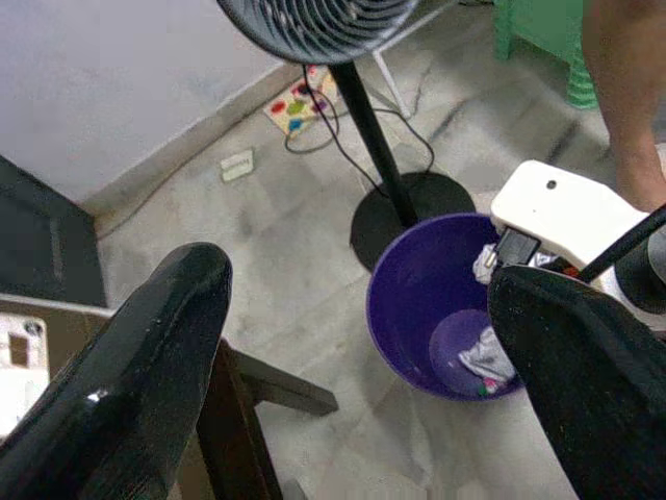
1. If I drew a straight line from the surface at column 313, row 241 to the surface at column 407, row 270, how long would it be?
roughly 0.379 m
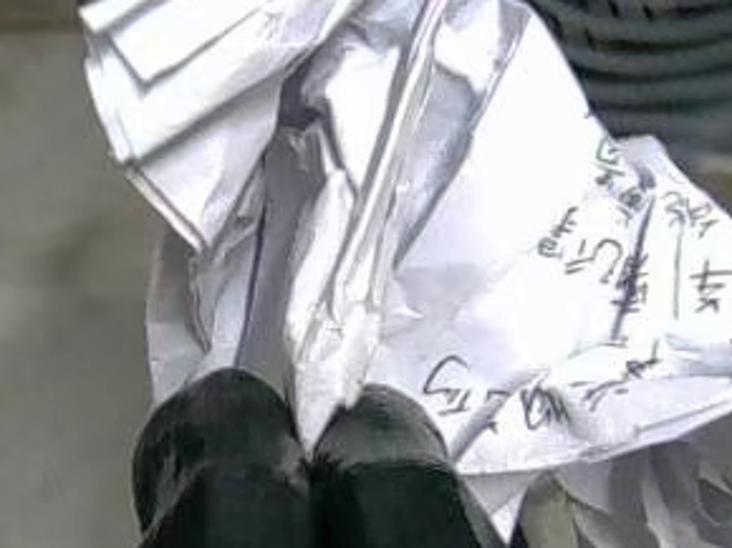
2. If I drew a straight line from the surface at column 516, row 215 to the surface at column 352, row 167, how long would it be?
roughly 0.031 m
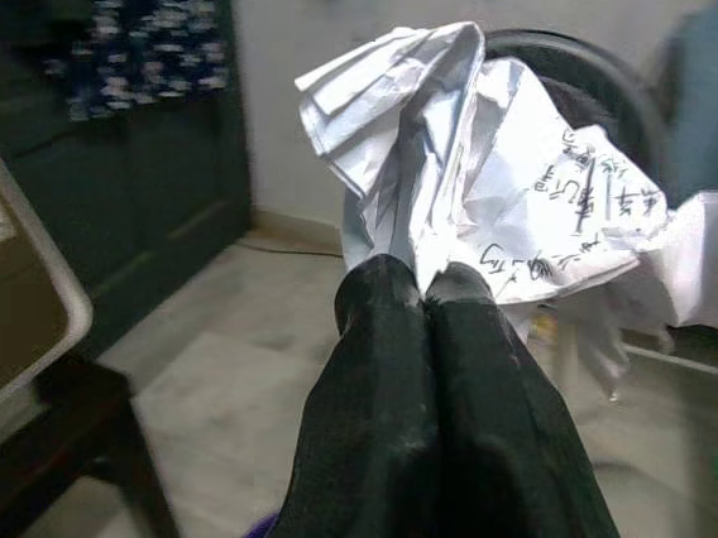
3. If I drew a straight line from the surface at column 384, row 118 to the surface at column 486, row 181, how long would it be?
roughly 0.027 m
